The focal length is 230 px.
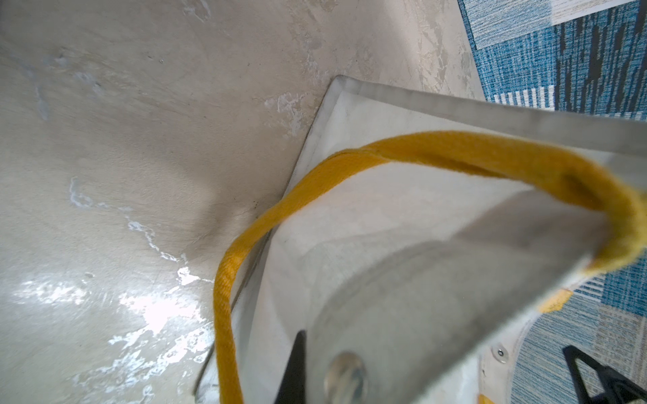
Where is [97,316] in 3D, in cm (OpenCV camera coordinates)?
(-14.6, 7.5, 15.0)

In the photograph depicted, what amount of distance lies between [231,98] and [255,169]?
0.056 metres

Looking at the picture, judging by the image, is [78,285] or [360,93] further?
[360,93]

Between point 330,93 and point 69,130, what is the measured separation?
19.5cm

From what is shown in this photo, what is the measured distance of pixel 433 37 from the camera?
333 mm

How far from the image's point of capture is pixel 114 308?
15.5cm

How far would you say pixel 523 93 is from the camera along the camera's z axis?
52.7 cm

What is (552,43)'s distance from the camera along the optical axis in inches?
17.18

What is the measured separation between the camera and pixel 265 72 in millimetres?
192

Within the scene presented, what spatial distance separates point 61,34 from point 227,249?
0.514 ft

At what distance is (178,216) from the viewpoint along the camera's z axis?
17.0cm

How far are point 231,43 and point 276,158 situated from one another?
0.293ft

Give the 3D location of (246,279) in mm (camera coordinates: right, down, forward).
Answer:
(-64, 71, 207)

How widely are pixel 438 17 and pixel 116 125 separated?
41.6cm

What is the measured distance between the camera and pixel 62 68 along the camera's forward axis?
0.123 meters

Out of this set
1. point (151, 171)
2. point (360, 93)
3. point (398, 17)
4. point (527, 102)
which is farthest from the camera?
point (527, 102)

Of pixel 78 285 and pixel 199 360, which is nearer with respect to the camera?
pixel 78 285

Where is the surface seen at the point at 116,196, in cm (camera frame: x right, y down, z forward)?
(-12.9, 0.0, 14.6)

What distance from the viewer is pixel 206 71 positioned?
0.166 metres

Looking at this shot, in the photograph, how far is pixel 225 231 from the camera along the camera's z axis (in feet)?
0.634

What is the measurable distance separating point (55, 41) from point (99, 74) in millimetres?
20

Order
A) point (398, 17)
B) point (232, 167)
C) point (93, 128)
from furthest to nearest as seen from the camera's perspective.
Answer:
1. point (398, 17)
2. point (232, 167)
3. point (93, 128)

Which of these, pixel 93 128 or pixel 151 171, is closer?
pixel 93 128
